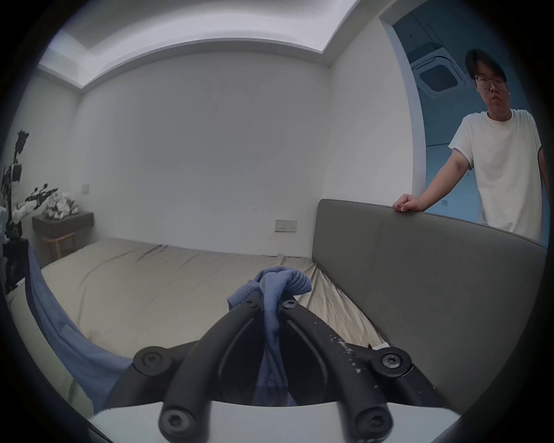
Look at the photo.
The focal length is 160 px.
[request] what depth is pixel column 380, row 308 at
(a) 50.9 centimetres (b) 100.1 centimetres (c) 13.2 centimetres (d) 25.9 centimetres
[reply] a
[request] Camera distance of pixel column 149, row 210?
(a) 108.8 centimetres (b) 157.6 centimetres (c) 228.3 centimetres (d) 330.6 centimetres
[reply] a
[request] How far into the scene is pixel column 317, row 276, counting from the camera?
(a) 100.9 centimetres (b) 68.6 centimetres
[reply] a
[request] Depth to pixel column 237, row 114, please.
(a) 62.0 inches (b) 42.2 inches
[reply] b
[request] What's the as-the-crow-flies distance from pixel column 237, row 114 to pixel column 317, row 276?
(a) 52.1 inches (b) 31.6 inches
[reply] a
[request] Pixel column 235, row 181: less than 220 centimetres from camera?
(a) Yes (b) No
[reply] a
